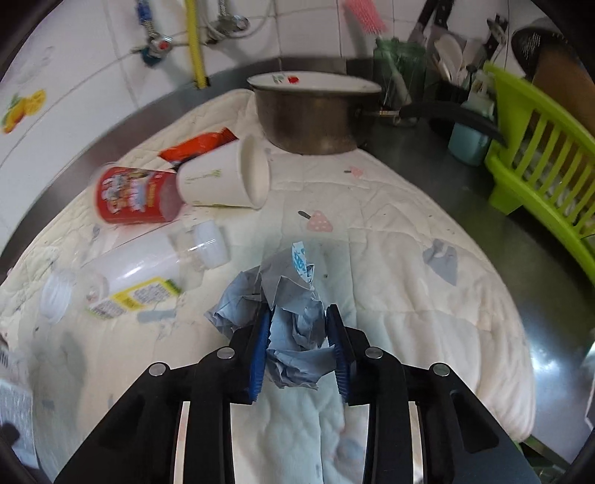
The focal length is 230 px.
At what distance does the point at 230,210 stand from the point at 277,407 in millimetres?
193

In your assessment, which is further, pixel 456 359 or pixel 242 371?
pixel 456 359

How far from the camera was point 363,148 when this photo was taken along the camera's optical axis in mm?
297

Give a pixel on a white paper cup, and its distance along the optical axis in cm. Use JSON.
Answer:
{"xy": [226, 178], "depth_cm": 19.1}

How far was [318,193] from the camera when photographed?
0.777 ft

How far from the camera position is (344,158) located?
273 mm

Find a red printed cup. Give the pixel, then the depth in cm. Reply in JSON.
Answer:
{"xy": [133, 194], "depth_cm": 19.7}

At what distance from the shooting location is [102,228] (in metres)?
0.255

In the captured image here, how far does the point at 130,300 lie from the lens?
6.24 inches

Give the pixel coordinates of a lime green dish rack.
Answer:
(540,156)

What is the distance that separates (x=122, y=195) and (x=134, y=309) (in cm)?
12.6

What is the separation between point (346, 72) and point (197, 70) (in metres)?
0.258

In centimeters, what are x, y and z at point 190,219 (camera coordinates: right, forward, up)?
(-11.9, 23.6, 3.7)

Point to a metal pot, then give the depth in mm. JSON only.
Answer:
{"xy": [315, 118], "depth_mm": 234}

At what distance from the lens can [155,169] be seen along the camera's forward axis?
308mm

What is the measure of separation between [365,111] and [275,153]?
135 mm

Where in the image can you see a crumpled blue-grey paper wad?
(293, 323)

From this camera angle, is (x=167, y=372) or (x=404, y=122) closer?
(x=167, y=372)

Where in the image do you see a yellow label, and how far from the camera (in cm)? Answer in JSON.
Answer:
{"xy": [132, 301], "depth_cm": 16.1}

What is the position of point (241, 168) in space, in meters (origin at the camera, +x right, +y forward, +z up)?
(-0.049, 0.190, 0.075)

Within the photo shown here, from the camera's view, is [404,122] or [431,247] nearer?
[431,247]

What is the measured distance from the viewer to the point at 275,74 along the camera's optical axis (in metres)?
0.288

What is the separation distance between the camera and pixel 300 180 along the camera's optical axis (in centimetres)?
25.3
